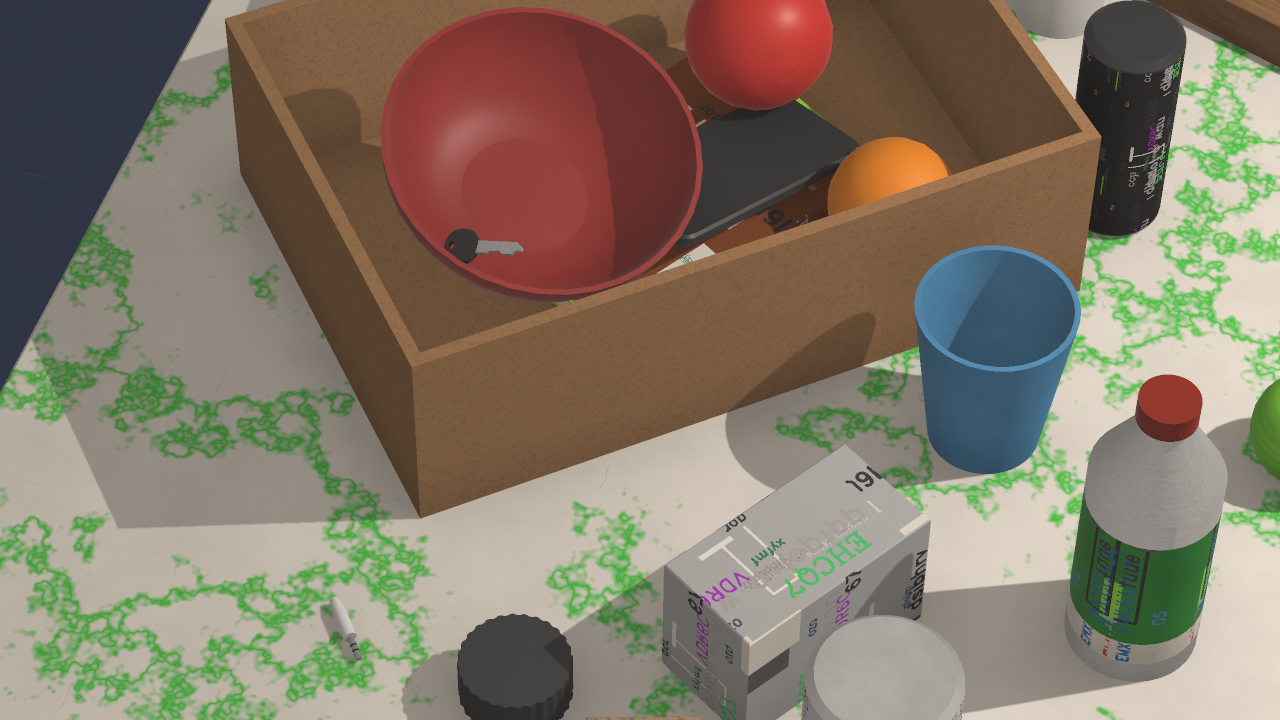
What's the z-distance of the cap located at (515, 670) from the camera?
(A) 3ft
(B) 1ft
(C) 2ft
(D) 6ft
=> D
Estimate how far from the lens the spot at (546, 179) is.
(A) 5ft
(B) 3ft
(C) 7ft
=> C
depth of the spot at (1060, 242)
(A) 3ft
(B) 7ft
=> B
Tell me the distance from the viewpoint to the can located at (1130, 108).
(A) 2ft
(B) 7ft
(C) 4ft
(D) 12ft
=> B
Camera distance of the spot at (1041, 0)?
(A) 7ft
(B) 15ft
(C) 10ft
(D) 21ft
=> A
